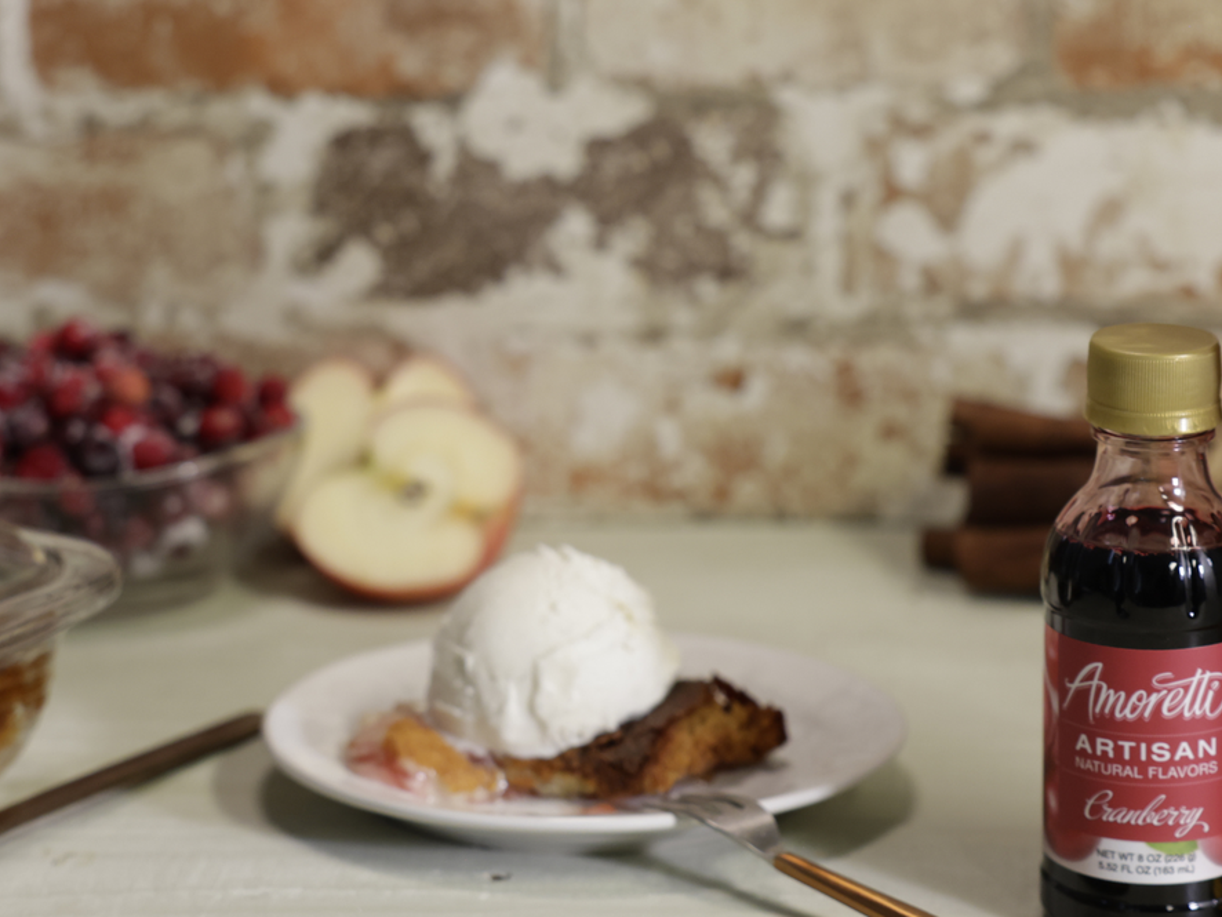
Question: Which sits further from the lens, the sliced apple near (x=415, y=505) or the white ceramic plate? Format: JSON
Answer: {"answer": "sliced apple"}

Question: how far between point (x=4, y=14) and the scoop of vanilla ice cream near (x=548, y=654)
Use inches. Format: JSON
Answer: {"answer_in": 16.7}

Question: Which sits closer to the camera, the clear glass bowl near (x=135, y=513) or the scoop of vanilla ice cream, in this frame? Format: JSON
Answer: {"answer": "scoop of vanilla ice cream"}

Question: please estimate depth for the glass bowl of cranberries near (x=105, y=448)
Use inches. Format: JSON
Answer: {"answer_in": 33.1}

